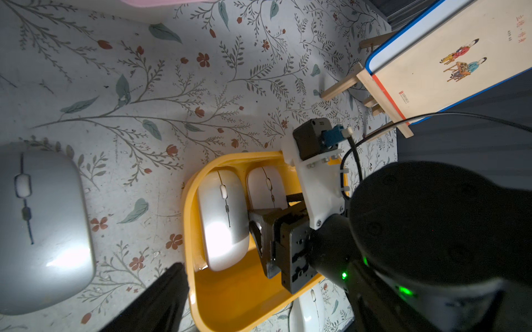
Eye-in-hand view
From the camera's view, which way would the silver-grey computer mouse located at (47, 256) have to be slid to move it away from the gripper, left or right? left
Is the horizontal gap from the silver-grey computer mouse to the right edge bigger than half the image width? yes
